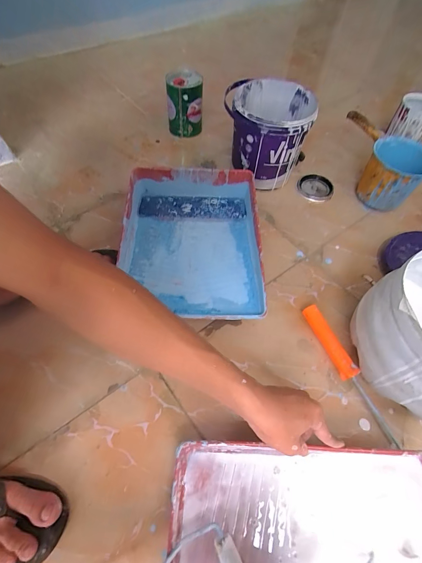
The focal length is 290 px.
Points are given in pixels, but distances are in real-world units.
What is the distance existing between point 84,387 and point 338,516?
0.419m

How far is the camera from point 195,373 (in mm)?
319

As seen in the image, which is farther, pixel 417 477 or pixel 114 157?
pixel 114 157

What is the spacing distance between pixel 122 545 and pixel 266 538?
0.190m

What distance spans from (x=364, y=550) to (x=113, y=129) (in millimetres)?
1111

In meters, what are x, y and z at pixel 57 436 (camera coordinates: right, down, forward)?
(-0.236, 0.239, 0.451)

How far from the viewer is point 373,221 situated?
72.4 cm

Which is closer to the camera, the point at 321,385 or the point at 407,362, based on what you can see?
the point at 407,362

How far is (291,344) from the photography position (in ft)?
1.812

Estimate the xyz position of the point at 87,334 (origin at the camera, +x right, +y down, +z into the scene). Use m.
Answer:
(-0.124, 0.052, 0.292)

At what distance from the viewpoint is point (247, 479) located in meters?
0.405

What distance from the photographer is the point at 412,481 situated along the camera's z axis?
0.411 metres

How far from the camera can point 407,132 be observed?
824 millimetres

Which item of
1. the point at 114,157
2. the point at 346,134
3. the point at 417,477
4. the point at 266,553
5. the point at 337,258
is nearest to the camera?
the point at 266,553

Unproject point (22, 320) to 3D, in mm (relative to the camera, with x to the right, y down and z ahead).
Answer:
(-346, 72, 536)

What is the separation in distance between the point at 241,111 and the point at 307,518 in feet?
2.382

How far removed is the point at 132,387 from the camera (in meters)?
0.494

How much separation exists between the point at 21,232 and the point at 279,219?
59.5 centimetres

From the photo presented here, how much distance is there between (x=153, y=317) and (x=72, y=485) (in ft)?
1.037

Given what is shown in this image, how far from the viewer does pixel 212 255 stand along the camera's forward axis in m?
0.614

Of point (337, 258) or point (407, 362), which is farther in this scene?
point (337, 258)

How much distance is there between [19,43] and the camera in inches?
40.65

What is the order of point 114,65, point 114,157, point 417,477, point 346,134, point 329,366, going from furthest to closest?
point 114,65, point 346,134, point 114,157, point 329,366, point 417,477
